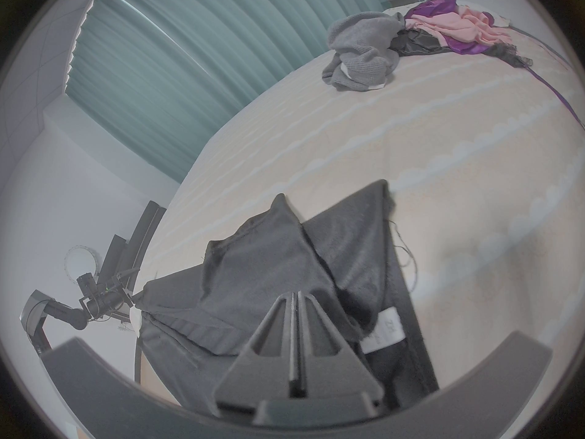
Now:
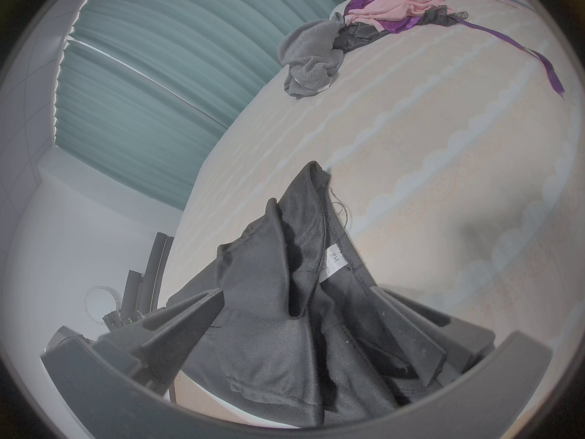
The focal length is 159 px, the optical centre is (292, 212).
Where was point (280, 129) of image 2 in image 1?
[314, 120]
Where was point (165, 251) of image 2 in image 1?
[154, 222]
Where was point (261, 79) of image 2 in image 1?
[289, 64]
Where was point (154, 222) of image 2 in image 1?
[148, 190]
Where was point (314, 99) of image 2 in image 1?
[364, 95]
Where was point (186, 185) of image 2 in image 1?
[188, 158]
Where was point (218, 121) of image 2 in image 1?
[234, 99]
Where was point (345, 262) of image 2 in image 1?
[402, 336]
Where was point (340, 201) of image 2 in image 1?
[407, 247]
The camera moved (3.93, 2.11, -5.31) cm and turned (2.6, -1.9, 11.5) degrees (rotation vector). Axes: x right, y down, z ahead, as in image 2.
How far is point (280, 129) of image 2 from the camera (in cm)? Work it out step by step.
Match in image 1: (314, 120)
Lens distortion: too large to triangulate
Depth by eye ≈ 30.9 cm
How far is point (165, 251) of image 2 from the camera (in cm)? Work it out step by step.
Match in image 1: (154, 222)
Lens distortion: too large to triangulate
Depth by eye ≈ 180.8 cm
